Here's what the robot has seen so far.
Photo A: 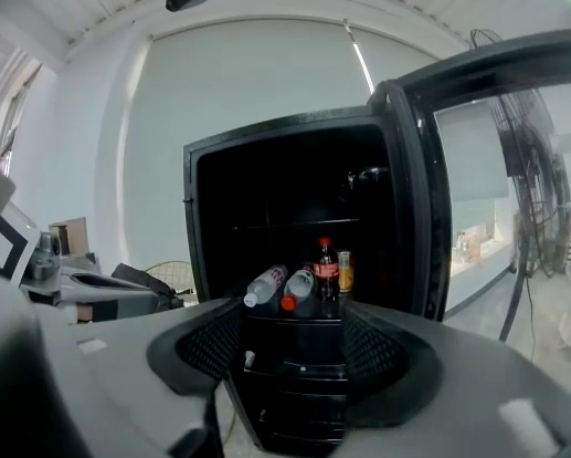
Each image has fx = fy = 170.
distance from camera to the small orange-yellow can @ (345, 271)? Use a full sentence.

The camera is separated from the small orange-yellow can @ (345, 271) by 445 mm.

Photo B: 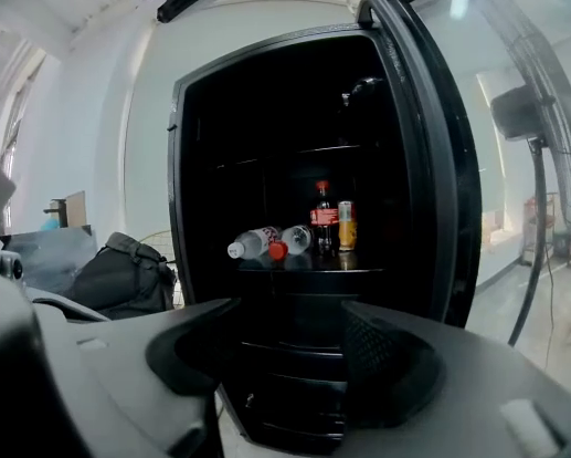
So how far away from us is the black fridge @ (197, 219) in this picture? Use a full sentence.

In camera coordinates, the black fridge @ (197, 219) has a depth of 279 mm.

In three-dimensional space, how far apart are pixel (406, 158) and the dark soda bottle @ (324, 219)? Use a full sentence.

The direct distance between pixel (406, 158) and the dark soda bottle @ (324, 219) works out to 203 mm.

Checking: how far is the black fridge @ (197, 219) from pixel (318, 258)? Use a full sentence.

The real-world distance between the black fridge @ (197, 219) and pixel (318, 258) is approximately 250 mm.

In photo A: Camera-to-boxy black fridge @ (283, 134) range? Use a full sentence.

The depth of the boxy black fridge @ (283, 134) is 253 mm.

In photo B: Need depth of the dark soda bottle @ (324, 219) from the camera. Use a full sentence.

In camera coordinates, the dark soda bottle @ (324, 219) has a depth of 347 mm.

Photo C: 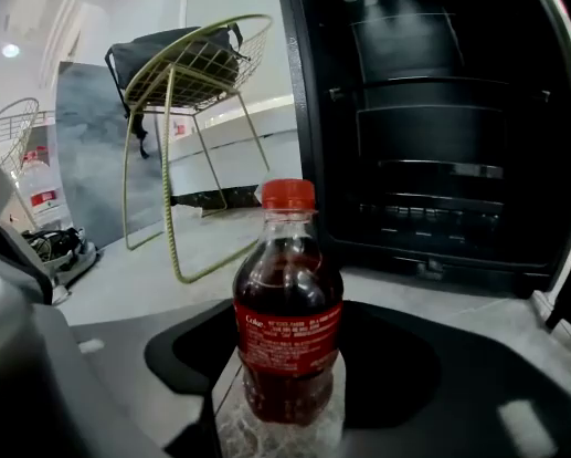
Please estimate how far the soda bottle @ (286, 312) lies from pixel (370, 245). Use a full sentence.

The 3D distance between the soda bottle @ (286, 312) and pixel (370, 245) comes to 194 mm.

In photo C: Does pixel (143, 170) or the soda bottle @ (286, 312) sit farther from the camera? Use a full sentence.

Seen from the camera, of pixel (143, 170) and the soda bottle @ (286, 312) the further one is pixel (143, 170).

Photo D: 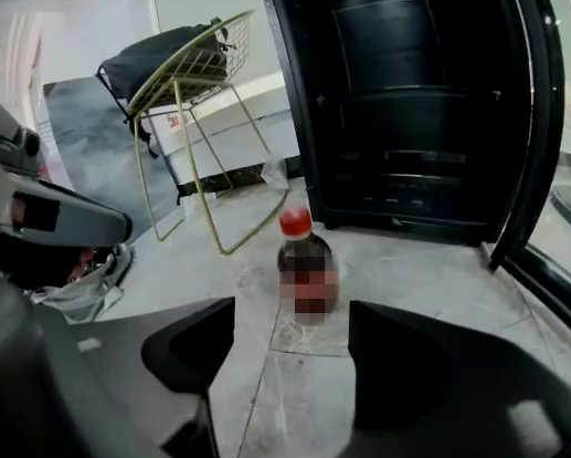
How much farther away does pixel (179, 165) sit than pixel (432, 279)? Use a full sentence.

Relative to pixel (432, 279), pixel (179, 165) is further back by 660 mm.

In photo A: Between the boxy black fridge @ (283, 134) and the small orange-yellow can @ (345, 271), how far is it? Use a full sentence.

The distance of the small orange-yellow can @ (345, 271) from the boxy black fridge @ (283, 134) is about 376 mm.

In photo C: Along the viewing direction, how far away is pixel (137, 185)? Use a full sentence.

The distance from the camera to pixel (137, 185) is 669 mm.

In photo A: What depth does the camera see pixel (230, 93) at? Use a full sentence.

Pixel (230, 93) appears at a camera distance of 872 mm.

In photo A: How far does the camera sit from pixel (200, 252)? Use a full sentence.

Pixel (200, 252) is at a depth of 293 mm.

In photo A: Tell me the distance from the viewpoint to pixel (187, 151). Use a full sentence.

Pixel (187, 151) has a depth from the camera of 292 mm.

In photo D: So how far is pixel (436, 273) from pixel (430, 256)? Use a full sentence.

Pixel (436, 273) and pixel (430, 256) sit about 42 mm from each other.

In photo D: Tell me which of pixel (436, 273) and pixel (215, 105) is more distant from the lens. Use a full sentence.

Of pixel (436, 273) and pixel (215, 105), the one with the larger depth is pixel (215, 105).

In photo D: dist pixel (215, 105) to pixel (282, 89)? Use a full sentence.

The Euclidean distance from pixel (215, 105) to pixel (282, 89) measures 444 mm.

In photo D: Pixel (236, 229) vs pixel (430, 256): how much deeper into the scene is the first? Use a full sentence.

Compared with pixel (430, 256), pixel (236, 229) is farther from the lens by 262 mm.

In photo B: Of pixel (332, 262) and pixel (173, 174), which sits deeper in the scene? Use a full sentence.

Seen from the camera, of pixel (332, 262) and pixel (173, 174) the further one is pixel (332, 262).

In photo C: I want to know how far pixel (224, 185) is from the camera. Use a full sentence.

The z-distance from the camera to pixel (224, 185) is 771 mm.

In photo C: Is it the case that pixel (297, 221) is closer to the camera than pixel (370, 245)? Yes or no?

yes

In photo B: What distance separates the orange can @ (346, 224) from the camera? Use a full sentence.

Relative to the camera, the orange can @ (346, 224) sits at a depth of 383 mm.

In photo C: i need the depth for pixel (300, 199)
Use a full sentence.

Seen from the camera, pixel (300, 199) lies at a depth of 79 mm.

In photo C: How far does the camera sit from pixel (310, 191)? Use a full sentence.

The camera's distance to pixel (310, 191) comes out to 83 mm.

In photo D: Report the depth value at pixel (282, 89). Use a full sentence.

Looking through the camera, pixel (282, 89) is about 550 mm away.

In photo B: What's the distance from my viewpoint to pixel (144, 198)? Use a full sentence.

Pixel (144, 198) is at a depth of 867 mm.

